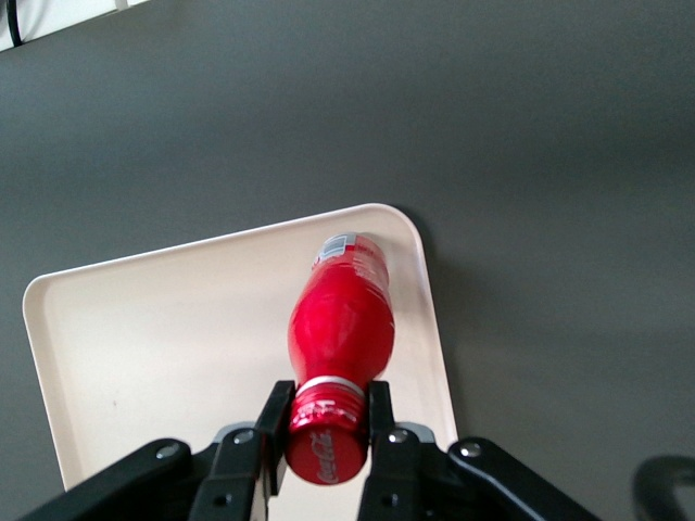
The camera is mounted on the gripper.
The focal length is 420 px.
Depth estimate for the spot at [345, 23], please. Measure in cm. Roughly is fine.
29
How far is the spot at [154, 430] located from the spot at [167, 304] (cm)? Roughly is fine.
11
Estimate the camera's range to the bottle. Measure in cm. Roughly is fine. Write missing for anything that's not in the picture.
16
